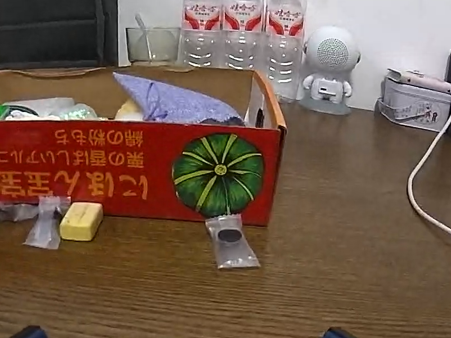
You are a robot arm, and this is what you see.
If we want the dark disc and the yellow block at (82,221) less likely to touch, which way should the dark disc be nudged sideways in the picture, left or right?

Right

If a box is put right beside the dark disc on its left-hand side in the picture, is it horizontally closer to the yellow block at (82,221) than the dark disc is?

Yes

